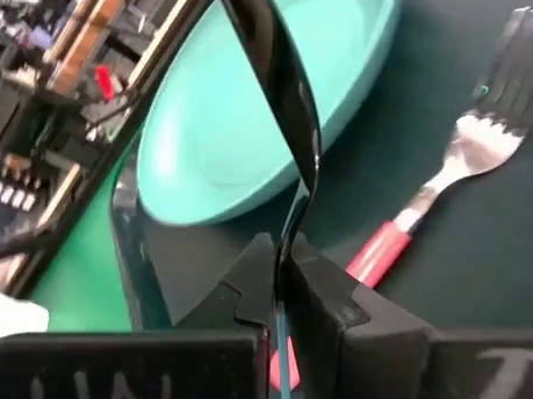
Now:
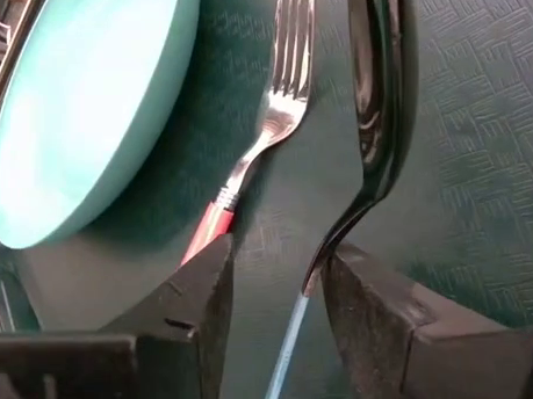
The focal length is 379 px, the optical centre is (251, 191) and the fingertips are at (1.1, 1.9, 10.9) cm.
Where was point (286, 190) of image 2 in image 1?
[479, 226]
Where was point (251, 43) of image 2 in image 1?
[446, 67]
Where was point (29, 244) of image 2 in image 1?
[179, 222]
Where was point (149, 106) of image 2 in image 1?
[332, 121]
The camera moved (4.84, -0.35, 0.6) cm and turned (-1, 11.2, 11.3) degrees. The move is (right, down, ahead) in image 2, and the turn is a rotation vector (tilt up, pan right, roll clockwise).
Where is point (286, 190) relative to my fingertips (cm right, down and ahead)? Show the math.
Same point in image 1: (479, 226)
Lens distortion: small
Without the rotation = (479, 226) rotated by (1, -11.2, -11.3) degrees = (389, 182)
Shift in x = 389 - 286 = 103 px
Pixels from centre = 389 - 251 = 138 px
Depth = (focal length · move right - pixels from centre · move ahead) / shift = (379 · 4.84 - 138 · 0.6) / 103 = (1834.36 - 82.8) / 103 = 1751.56 / 103 = 17.0 cm
Right of the camera = (x - centre x) · depth / focal length = (286 - 251) · 17.0 / 379 = 1.6 cm
Down from the camera = (y - centre y) · depth / focal length = (190 - 191) · 17.0 / 379 = 0.0 cm
From the fingertips = (right, down, depth) - fingertips = (1.6, 0.0, 17.0) - (1.1, 1.9, 10.9) = (0.5, -1.9, 6.1) cm
Between the fingers? no
